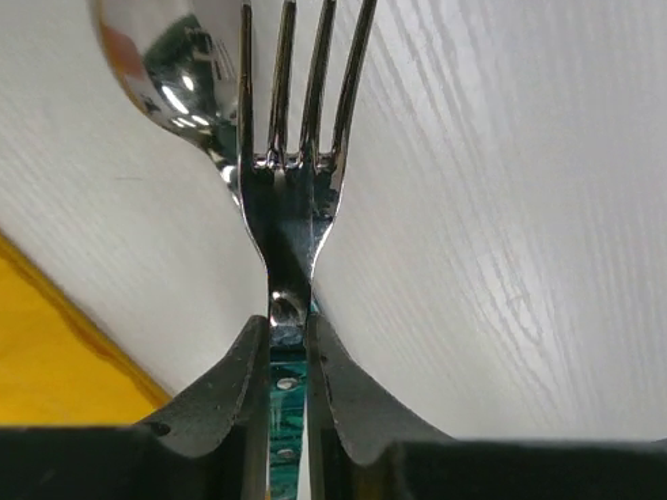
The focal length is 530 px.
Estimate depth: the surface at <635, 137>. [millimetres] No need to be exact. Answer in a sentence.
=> The surface at <635, 137> lies at roughly 190 millimeters from the camera.
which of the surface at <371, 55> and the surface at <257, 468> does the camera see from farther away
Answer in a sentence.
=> Between the surface at <371, 55> and the surface at <257, 468>, the greater distance from the camera belongs to the surface at <371, 55>.
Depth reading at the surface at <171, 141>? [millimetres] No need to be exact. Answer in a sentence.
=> Relative to the camera, the surface at <171, 141> sits at a depth of 168 millimeters.
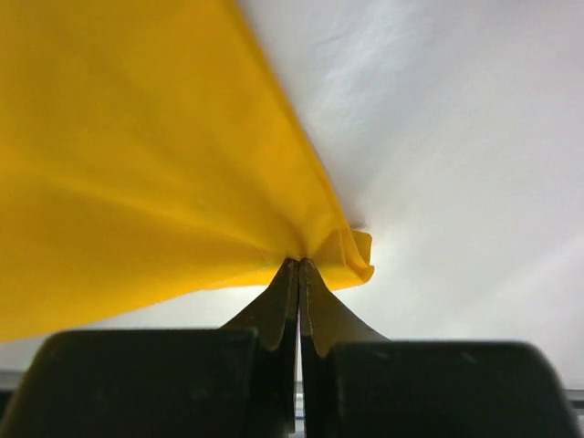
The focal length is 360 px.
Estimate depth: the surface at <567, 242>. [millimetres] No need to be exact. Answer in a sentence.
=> The surface at <567, 242> lies at roughly 185 millimeters from the camera.
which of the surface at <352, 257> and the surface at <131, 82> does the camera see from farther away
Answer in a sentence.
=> Between the surface at <352, 257> and the surface at <131, 82>, the greater distance from the camera belongs to the surface at <352, 257>.
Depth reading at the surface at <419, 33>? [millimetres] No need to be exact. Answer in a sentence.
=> Relative to the camera, the surface at <419, 33> sits at a depth of 98 millimeters.
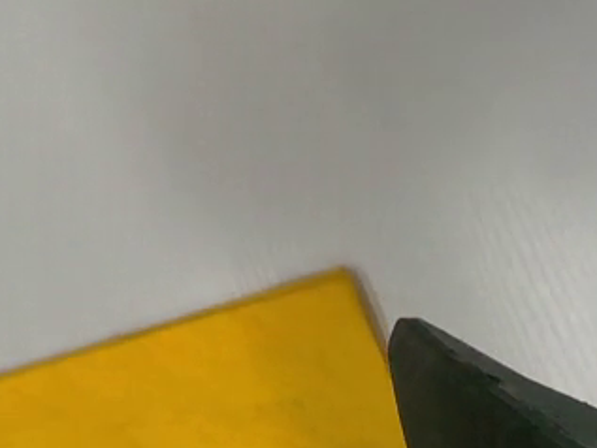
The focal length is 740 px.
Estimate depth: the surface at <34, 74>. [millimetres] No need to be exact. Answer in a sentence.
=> The surface at <34, 74> lies at roughly 326 millimeters from the camera.
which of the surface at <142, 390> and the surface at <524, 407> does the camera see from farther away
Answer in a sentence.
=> Between the surface at <142, 390> and the surface at <524, 407>, the greater distance from the camera belongs to the surface at <142, 390>.
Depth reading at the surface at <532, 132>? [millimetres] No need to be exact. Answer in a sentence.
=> Relative to the camera, the surface at <532, 132> sits at a depth of 245 millimeters.
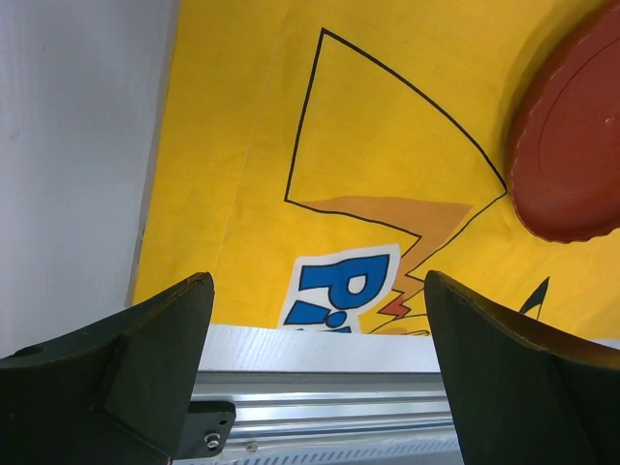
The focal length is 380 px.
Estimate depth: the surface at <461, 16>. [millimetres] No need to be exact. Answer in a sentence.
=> The surface at <461, 16> lies at roughly 184 millimeters from the camera.
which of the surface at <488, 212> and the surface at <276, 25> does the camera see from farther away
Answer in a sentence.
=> Between the surface at <488, 212> and the surface at <276, 25>, the greater distance from the camera belongs to the surface at <488, 212>.
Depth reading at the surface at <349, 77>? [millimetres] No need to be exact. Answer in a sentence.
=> Relative to the camera, the surface at <349, 77> sits at a depth of 187 millimeters.
